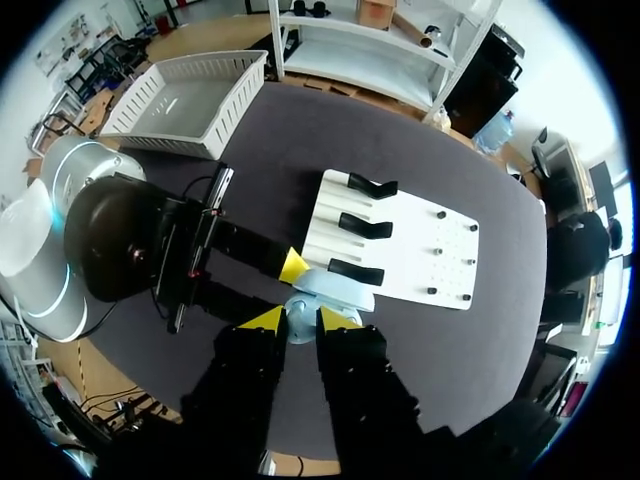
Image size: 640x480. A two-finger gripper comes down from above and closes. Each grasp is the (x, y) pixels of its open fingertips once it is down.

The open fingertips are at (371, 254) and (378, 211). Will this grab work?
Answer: Yes

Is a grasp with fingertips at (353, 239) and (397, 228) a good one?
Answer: No

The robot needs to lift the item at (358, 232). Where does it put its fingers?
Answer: [[358, 244], [364, 215]]

